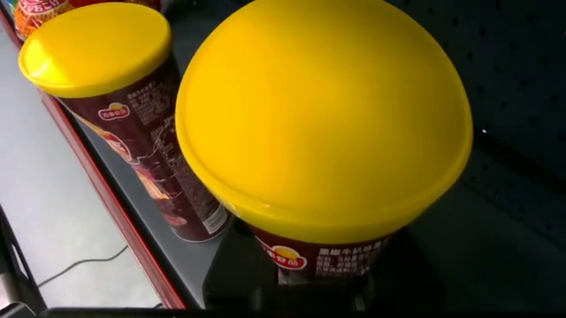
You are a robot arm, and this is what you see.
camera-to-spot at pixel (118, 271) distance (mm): 1189
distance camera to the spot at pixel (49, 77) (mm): 121
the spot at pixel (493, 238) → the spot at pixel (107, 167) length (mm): 413
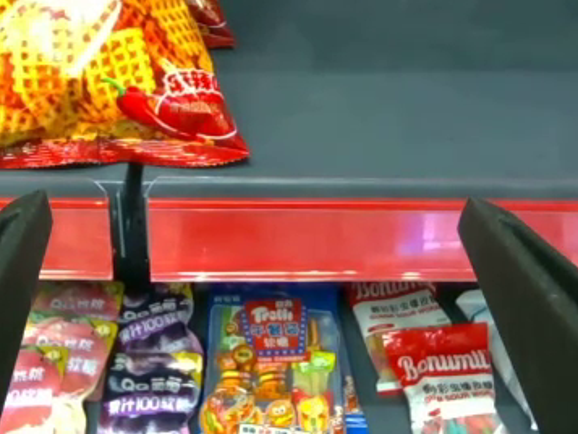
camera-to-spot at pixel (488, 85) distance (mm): 341
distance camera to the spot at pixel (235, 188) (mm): 250
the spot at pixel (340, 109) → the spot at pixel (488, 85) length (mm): 100
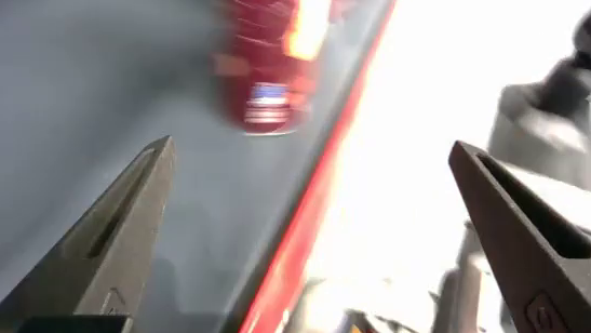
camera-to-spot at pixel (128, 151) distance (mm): 237
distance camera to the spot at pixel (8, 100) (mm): 243
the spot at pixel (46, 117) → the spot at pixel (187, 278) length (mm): 154
